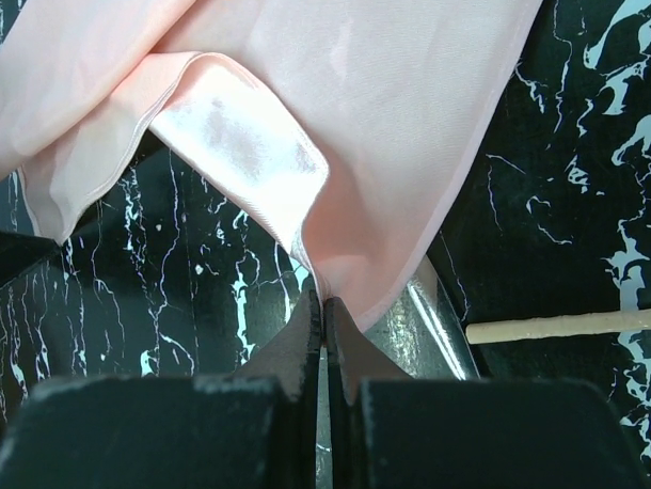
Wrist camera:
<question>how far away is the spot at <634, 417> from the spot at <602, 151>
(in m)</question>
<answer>0.10</answer>
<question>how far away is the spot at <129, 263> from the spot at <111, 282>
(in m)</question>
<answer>0.03</answer>
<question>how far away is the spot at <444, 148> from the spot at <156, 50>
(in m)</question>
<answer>0.21</answer>
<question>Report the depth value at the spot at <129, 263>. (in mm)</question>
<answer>308</answer>
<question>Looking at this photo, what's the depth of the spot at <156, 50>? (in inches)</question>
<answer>11</answer>
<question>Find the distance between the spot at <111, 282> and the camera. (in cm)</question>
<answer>32</answer>
